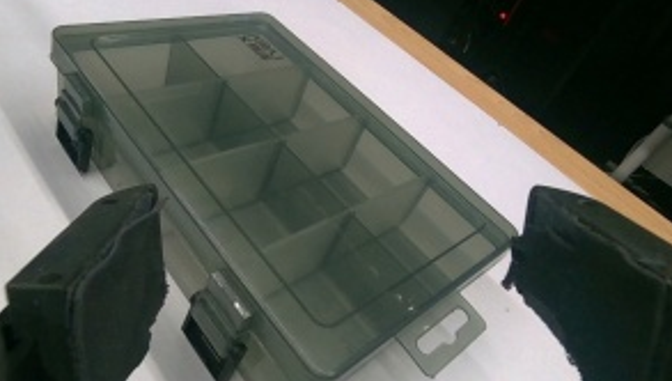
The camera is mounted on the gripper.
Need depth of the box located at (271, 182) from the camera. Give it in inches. 9.6 inches
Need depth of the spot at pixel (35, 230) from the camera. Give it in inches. 7.7 inches
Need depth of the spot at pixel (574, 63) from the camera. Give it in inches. 57.6 inches
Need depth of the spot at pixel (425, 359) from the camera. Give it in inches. 7.2 inches
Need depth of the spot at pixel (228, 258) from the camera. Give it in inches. 6.5 inches
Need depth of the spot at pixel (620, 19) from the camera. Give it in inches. 54.1 inches
